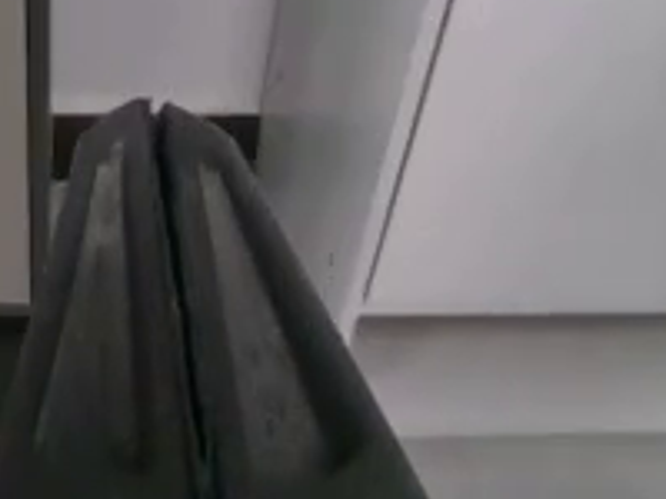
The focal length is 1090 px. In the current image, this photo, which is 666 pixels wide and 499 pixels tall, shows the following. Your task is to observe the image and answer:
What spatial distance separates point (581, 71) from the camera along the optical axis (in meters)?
0.536

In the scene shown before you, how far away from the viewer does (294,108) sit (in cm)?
72.8

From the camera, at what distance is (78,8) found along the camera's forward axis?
74.1 centimetres

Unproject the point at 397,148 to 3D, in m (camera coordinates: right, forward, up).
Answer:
(0.029, 0.550, 0.050)

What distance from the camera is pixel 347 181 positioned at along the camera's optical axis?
61.2cm

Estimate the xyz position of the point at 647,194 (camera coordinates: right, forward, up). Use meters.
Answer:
(0.155, 0.606, 0.029)

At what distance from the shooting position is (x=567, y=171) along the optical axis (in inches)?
22.92

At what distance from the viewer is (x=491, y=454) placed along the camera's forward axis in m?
0.749

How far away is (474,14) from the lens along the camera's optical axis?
50.1 cm

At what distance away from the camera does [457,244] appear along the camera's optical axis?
23.89 inches

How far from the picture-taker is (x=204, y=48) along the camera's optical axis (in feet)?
2.591

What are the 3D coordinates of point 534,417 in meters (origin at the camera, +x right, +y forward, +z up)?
(0.123, 0.754, -0.107)
